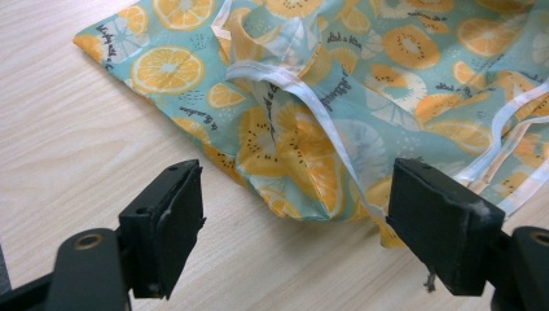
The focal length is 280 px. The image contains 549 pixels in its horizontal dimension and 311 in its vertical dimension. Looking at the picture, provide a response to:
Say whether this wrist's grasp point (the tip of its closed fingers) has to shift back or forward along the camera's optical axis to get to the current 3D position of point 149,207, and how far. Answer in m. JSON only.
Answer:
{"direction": "back", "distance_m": 0.044}

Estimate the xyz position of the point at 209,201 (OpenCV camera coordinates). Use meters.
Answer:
(-0.039, 0.028, 0.171)

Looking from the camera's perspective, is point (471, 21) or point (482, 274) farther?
point (471, 21)

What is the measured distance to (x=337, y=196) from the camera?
139 mm

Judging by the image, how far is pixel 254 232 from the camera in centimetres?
16.3

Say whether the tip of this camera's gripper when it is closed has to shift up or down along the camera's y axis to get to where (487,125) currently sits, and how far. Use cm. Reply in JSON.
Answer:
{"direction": "up", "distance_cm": 2.4}

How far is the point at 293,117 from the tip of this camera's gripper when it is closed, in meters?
0.034

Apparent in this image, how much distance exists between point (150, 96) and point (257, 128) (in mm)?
81

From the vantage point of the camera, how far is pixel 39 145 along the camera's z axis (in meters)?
0.184

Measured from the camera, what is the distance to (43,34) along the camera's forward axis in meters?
0.229

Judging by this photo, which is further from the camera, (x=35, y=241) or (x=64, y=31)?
(x=64, y=31)

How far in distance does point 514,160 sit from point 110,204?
0.252 m

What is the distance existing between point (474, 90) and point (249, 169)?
17.8 cm

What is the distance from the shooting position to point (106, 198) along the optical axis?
0.170m

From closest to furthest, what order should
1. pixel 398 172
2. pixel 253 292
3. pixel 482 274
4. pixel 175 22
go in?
pixel 482 274 → pixel 398 172 → pixel 253 292 → pixel 175 22

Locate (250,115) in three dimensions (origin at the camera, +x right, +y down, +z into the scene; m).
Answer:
(-0.015, -0.026, 0.187)

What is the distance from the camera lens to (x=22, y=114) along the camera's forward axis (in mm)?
194

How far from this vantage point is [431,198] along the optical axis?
3.01 inches

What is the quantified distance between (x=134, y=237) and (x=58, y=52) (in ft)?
0.755

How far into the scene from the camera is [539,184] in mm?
166

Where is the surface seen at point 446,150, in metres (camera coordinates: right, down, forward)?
(0.089, -0.002, 0.143)

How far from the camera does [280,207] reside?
0.505ft

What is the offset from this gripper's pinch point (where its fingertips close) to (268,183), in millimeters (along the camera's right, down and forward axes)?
(-13, 10, 53)

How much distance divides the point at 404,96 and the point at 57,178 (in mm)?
243

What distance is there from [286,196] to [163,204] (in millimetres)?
93

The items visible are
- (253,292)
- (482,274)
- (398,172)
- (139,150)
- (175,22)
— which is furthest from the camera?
(175,22)

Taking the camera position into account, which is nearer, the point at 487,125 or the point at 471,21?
the point at 487,125
